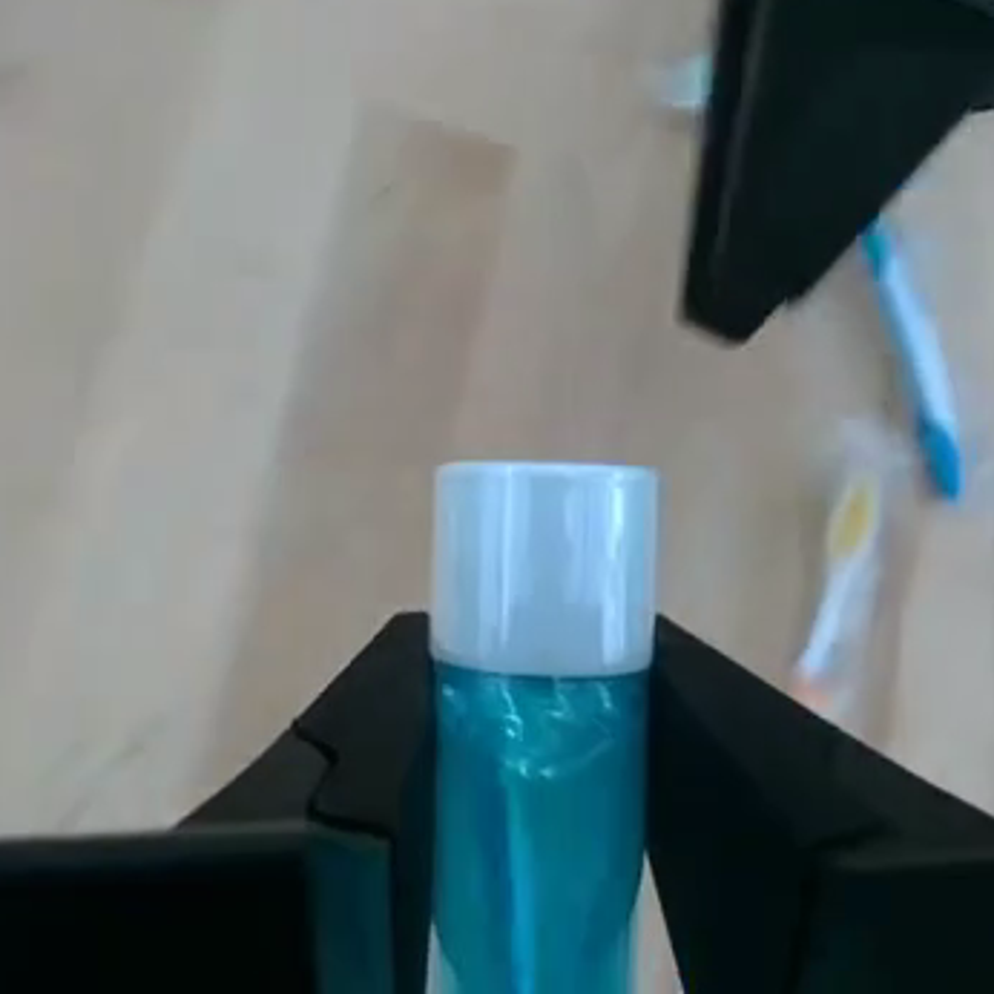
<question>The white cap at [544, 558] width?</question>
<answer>Approximately 2.2 cm.</answer>
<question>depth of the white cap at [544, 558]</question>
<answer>Approximately 8.8 cm.</answer>
